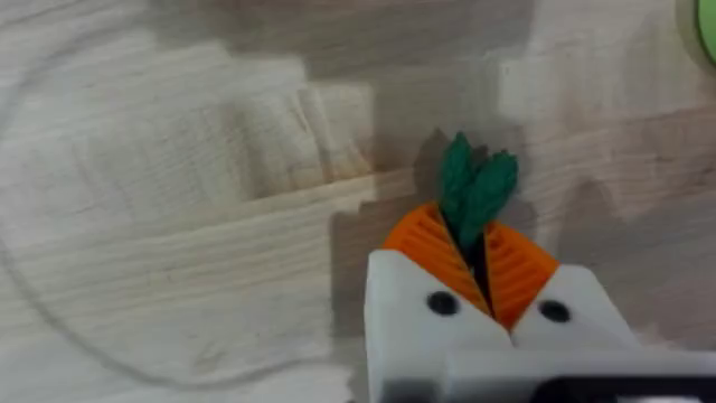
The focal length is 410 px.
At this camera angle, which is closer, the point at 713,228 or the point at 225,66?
the point at 225,66

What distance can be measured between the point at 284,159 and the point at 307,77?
38 mm

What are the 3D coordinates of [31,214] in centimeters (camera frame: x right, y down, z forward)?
(-14.9, 0.4, 18.8)

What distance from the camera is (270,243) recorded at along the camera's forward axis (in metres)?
0.202

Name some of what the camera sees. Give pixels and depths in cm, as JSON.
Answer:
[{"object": "dark green leafy vegetable", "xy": [477, 184], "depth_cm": 18.8}]

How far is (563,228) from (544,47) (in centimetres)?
9.1

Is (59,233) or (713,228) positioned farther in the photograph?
(713,228)

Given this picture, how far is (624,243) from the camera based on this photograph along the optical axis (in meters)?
0.219

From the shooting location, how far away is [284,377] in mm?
226

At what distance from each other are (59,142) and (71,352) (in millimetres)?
109

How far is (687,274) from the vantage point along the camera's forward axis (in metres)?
0.228

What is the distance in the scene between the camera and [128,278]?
0.201m

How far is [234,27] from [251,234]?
0.094 meters

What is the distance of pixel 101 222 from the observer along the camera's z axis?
7.54 inches

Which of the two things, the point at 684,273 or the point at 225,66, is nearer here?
the point at 225,66

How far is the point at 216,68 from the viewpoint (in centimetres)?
17.7

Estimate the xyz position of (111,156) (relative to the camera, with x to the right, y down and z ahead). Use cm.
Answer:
(-11.0, -2.2, 18.3)

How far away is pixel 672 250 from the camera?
0.222m
